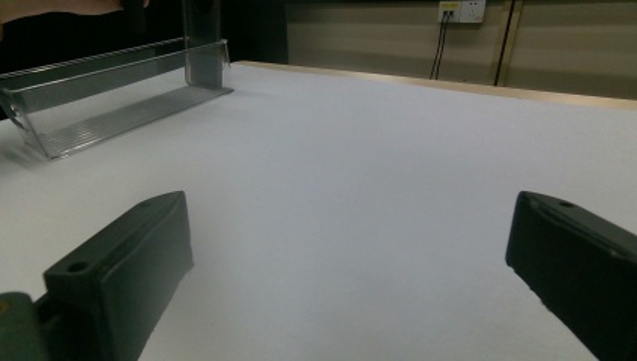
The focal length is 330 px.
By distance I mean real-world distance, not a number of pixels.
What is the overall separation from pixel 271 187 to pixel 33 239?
174mm

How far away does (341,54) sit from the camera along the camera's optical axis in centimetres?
167.8

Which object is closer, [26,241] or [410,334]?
[410,334]

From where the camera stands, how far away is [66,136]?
34.0cm

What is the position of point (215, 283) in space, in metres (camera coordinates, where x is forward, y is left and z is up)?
(0.188, 0.059, -0.059)

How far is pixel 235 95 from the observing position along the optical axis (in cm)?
48.2

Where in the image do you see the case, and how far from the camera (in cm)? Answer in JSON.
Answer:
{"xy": [203, 38], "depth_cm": 46.4}

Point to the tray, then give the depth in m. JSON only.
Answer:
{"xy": [113, 97], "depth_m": 0.361}

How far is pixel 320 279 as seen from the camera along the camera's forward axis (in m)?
0.185

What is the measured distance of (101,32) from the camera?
891mm

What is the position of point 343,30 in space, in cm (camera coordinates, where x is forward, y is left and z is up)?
(160.9, -12.4, 73.7)

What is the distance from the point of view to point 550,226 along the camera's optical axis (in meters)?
0.075

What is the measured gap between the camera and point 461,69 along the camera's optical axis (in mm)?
1436

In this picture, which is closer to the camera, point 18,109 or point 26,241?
point 26,241

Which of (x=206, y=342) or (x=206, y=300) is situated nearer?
(x=206, y=342)

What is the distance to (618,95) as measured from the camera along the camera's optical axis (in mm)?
1226

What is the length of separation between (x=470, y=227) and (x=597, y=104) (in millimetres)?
334

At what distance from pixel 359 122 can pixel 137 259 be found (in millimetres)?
324

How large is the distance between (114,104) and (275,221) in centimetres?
26.7
